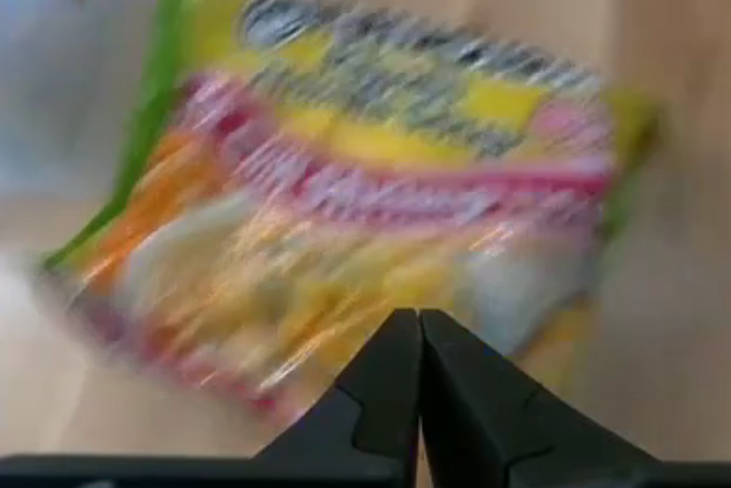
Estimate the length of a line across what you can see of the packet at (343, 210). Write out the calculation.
Physical size ≈ 10.4 cm
Opposite edges: (262, 414), (419, 19)
Size in the image = √((419 − 262)² + (414 − 19)²) = 425 px
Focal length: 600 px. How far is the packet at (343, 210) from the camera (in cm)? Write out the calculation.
Distance = focal length × physical size ÷ size in the image = 600 × 10.4 ÷ 425 = 14.7 cm
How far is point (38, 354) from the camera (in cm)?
17.9
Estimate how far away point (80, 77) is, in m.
0.16
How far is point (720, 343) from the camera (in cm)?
13.8
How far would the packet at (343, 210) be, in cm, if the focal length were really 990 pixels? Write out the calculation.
Distance = focal length × physical size ÷ size in the image = 990 × 10.4 ÷ 425 = 24.2 cm
